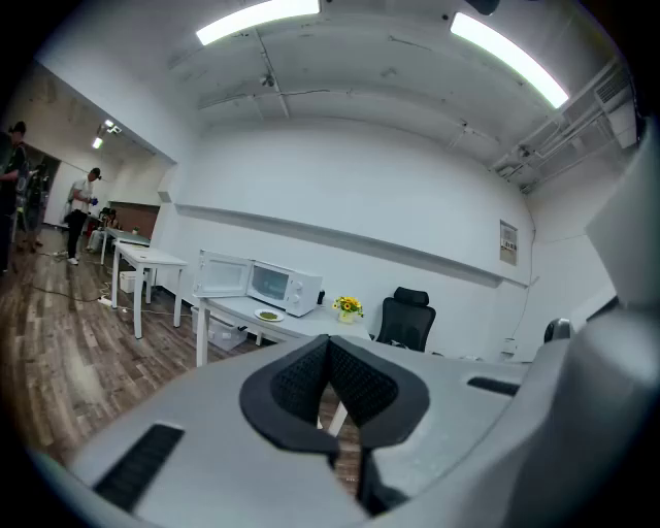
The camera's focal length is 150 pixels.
Between the point at <226, 279> and the point at <286, 147>, the more distant from the lens is the point at <286, 147>.
From the lens, the point at <390, 169> is about 1.57 meters away.
Relative to the camera, the point at <258, 150> sits at a depth of 1.74 meters.
